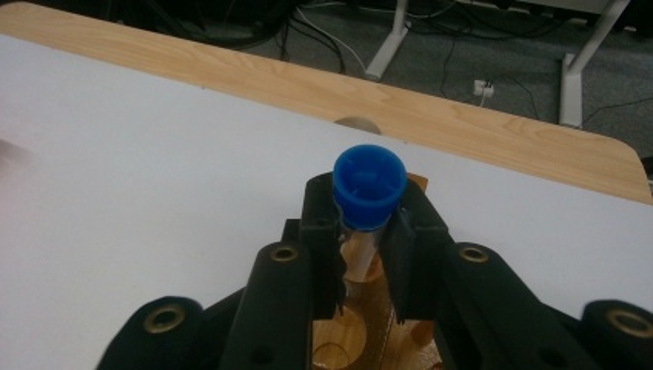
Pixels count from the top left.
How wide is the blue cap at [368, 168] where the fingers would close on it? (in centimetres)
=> 1.7 centimetres
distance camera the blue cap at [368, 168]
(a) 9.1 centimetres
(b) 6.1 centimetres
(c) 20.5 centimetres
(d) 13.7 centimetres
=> a
